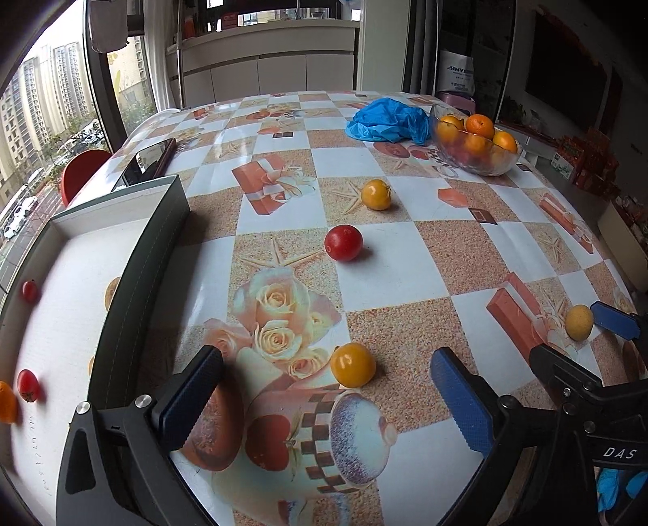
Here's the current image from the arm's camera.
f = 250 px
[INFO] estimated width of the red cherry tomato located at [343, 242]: 2.3 cm
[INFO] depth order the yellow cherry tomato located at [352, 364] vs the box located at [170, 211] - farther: The box
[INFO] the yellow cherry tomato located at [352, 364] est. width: 1.9 cm
